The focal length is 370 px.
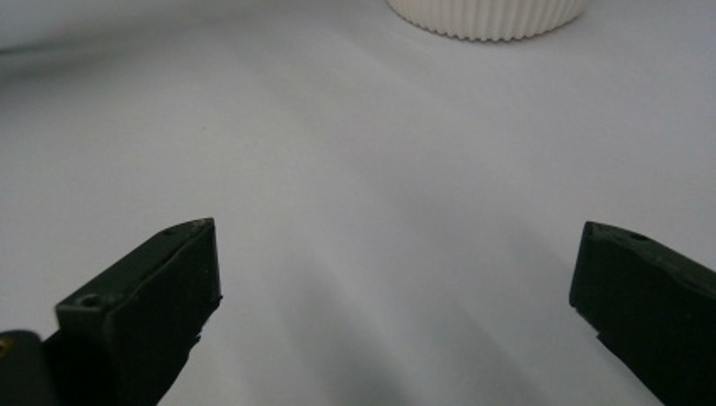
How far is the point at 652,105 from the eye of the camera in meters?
0.180

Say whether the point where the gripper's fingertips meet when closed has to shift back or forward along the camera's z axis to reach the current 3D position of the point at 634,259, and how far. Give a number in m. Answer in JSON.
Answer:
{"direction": "back", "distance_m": 0.042}

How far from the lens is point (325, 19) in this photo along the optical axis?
0.919 ft

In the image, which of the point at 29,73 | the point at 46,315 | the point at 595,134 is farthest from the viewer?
the point at 29,73

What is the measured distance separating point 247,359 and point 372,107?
0.143m

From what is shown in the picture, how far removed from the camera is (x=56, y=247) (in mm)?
174

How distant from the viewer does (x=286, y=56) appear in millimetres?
254

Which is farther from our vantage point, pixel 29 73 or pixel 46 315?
pixel 29 73

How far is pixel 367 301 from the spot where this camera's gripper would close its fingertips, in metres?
0.039

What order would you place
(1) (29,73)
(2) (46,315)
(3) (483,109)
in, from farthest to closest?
(1) (29,73) > (3) (483,109) > (2) (46,315)

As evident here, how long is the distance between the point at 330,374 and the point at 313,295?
0.099ft

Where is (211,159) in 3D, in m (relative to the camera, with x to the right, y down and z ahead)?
(-0.079, -0.023, 0.198)

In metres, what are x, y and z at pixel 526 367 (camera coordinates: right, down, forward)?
(0.054, 0.053, 0.116)

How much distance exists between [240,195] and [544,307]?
13.8 cm

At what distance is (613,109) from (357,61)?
0.147m

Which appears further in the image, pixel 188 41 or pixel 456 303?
pixel 188 41

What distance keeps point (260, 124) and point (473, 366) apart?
6.45 inches

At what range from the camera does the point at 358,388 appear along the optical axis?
0.391 feet

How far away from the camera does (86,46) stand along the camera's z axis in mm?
303

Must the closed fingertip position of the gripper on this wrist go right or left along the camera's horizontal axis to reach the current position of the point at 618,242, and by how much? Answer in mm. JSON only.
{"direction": "right", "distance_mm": 44}

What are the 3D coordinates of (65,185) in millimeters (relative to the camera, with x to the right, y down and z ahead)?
(-161, -10, 201)

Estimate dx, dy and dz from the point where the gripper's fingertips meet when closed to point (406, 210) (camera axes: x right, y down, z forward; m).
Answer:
(0.012, -0.003, 0.048)

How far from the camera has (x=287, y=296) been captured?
5.61 inches

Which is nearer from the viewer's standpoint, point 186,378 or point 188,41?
point 186,378

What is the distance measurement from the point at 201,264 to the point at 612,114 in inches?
7.75

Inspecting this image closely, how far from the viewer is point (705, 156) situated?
0.158 m

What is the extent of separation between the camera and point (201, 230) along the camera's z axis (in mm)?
84
